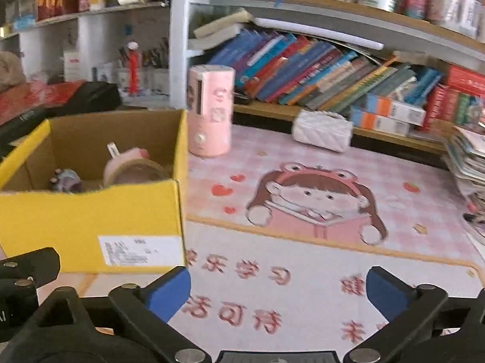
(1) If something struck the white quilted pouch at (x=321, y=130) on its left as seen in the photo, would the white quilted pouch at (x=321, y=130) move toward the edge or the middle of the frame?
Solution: the edge
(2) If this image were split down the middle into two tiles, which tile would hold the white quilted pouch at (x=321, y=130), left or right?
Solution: right
